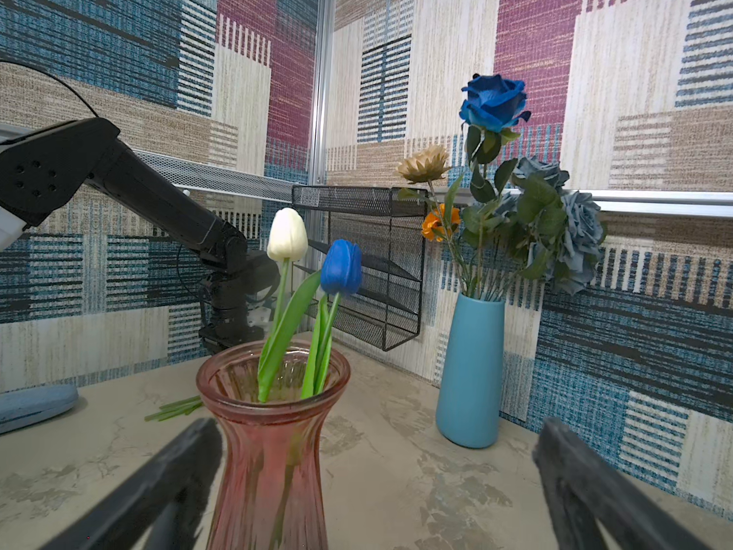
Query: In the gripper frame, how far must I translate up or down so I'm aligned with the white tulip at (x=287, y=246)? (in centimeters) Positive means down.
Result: 2.8
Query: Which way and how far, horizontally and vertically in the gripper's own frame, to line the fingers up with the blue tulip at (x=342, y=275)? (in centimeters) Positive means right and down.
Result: -2.6, 4.8
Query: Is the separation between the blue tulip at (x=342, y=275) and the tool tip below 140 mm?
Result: nope
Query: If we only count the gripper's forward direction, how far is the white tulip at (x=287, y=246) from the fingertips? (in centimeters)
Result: 18.0
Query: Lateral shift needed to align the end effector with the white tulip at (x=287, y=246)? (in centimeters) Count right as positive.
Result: -7.0
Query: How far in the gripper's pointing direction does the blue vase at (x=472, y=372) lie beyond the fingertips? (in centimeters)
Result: 30.6
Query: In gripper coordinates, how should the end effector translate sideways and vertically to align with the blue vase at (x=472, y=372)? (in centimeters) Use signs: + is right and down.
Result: 14.8, 28.7
